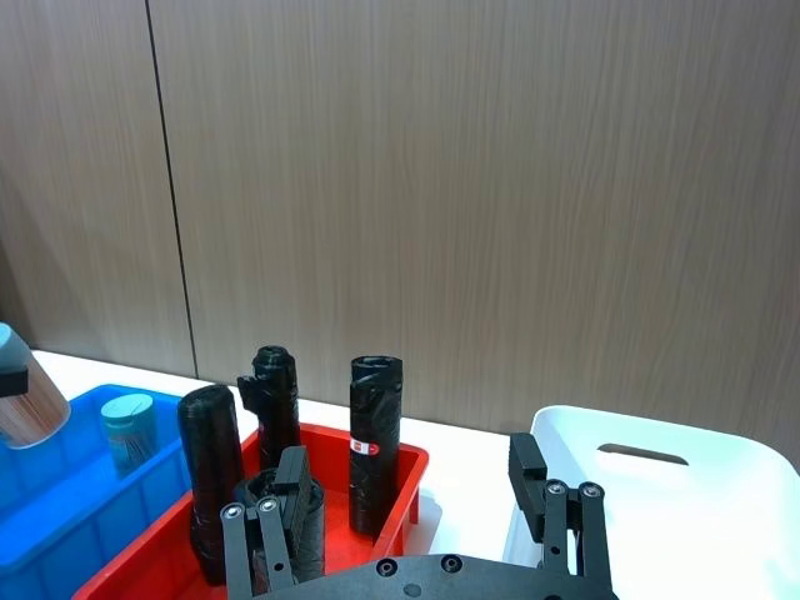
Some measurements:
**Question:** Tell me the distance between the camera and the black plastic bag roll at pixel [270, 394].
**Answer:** 44.5 cm.

